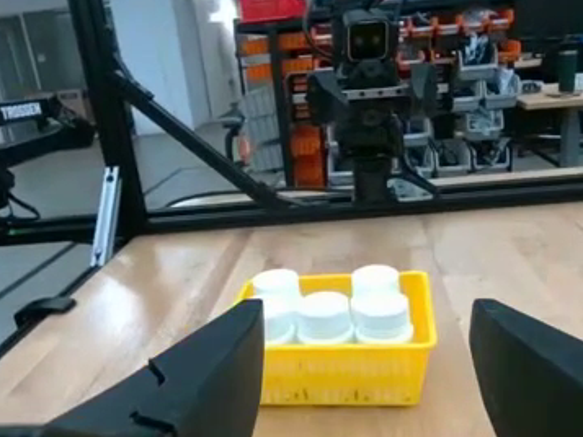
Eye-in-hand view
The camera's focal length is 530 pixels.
Question: Is the point at <338, 338> set back farther from the camera than the point at <203, 92>?
Answer: No

Question: Is the point at <276, 364> set back farther from the camera than the point at <394, 100>?
Answer: No

Question: Is the point at <201, 113> set back farther from the camera than the point at <454, 219>?
Answer: Yes

Question: camera to the point at <322, 214> distance pls
Use inches.
Answer: About 29.6in

Question: how far is the point at <276, 364> from the point at <203, 92> in real life
Use inches.
Answer: About 196.9in

